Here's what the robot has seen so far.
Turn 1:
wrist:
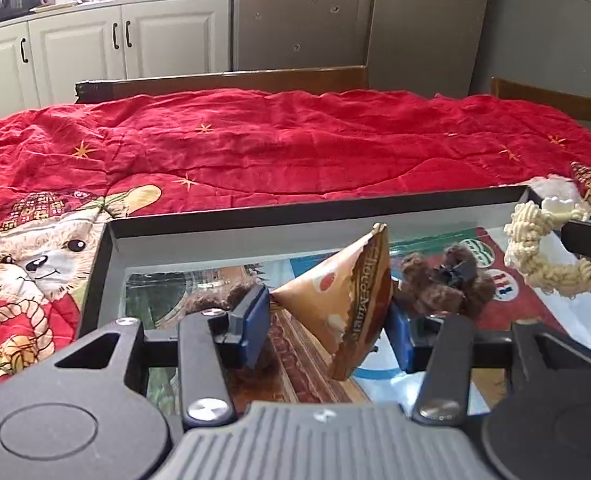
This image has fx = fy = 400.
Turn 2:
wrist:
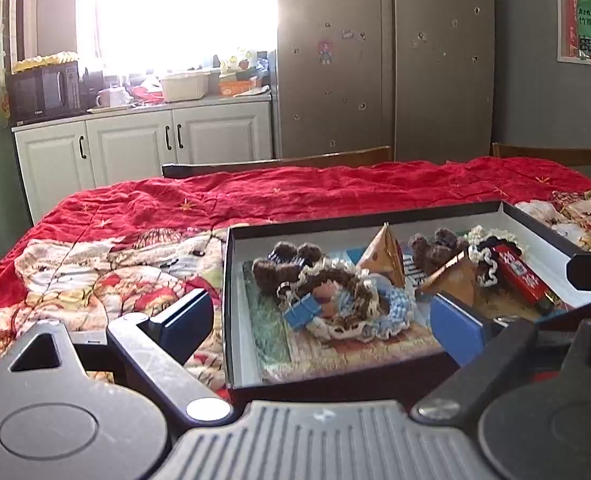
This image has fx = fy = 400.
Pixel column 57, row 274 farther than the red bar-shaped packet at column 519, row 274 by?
Around 8.6 centimeters, I think.
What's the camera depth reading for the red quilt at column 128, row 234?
The depth is 46.9 centimeters.
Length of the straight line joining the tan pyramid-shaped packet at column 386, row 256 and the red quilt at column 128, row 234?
Approximately 32.0 centimeters.
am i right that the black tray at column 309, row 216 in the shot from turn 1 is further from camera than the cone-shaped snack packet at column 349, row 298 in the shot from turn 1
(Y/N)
Y
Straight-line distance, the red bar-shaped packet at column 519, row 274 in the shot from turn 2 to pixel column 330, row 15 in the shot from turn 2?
127.7 centimeters or so.
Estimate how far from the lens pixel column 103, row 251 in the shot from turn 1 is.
Looks like 21.5 centimeters.
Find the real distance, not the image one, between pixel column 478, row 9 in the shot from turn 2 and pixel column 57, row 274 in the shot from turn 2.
About 166.9 centimeters, straight-line.
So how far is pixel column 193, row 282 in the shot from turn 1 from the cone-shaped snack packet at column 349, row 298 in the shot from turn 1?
Roughly 13.6 centimeters in a straight line.
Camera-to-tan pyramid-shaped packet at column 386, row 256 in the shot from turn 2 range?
Close to 32.8 centimeters.
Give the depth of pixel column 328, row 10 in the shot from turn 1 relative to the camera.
Roughly 112.1 centimeters from the viewpoint.
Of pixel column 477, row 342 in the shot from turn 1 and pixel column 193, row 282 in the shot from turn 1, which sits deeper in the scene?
Pixel column 193, row 282 in the shot from turn 1 is further.
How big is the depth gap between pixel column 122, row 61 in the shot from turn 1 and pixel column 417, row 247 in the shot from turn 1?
The gap is 114.1 centimeters.
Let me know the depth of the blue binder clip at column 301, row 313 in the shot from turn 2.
About 28.2 centimeters from the camera.
